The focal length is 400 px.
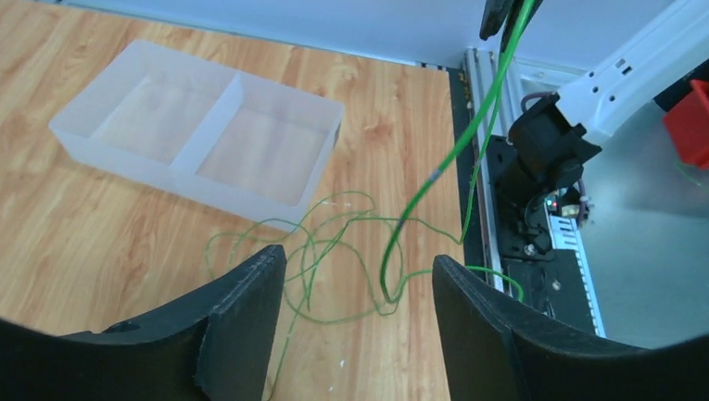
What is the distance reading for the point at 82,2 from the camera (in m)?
0.694

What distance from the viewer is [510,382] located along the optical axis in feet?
0.225

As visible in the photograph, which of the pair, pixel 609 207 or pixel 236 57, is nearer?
pixel 609 207

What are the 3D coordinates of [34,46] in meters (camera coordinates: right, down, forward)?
(-0.451, -0.217, 0.568)

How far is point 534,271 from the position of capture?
0.484m

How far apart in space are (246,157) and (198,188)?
9.0cm

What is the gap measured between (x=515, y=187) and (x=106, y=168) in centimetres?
49.7

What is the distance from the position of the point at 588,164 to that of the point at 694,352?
26.02 inches

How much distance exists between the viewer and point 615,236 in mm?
538

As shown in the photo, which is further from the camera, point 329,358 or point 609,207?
point 609,207

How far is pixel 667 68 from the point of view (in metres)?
0.355

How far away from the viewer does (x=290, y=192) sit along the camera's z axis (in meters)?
0.499

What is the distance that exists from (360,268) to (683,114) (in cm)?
60.3

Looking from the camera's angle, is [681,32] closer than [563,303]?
Yes

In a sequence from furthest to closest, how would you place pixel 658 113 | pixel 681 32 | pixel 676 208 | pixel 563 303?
pixel 658 113 > pixel 676 208 > pixel 563 303 > pixel 681 32

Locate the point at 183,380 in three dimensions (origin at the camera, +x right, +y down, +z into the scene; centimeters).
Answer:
(-2.8, 3.0, 6.5)

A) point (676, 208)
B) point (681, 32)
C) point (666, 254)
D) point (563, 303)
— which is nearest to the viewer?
point (681, 32)

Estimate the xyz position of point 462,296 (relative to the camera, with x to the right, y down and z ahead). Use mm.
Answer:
(27, 24, 100)

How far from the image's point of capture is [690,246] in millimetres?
548

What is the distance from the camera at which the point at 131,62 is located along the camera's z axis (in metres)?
0.528

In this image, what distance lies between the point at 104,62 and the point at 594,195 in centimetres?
72.9

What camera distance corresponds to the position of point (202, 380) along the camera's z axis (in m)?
0.073

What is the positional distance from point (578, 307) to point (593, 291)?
0.116ft
